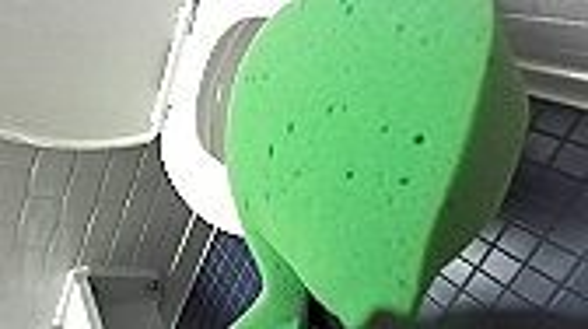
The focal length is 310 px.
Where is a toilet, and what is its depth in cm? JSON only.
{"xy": [110, 295], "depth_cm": 98.1}
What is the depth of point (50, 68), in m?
0.47
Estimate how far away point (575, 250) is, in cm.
47.3
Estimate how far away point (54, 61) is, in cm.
46.6
